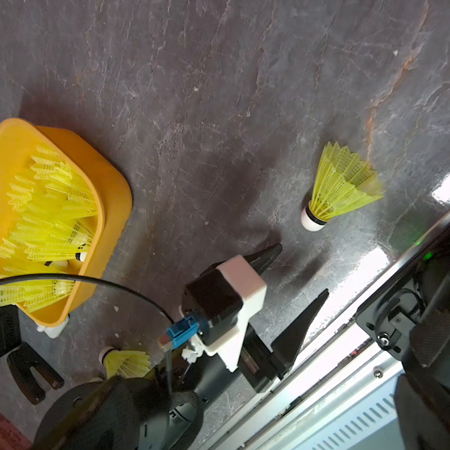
Question: Sideways adjustment for the shuttlecock @ (x=347, y=185)?
Answer: 3.0 inches right, approximately.

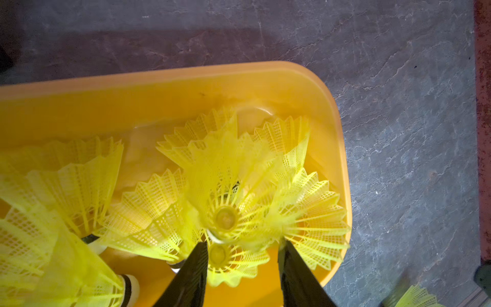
Question: Sideways adjustment for the gripped shuttlecock @ (x=60, y=175)?
Answer: 3.8 inches left, approximately.

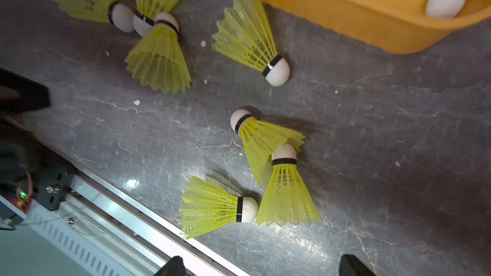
Question: Sideways adjustment for the gripped shuttlecock @ (x=243, y=37)?
Answer: 0.7 inches left, approximately.

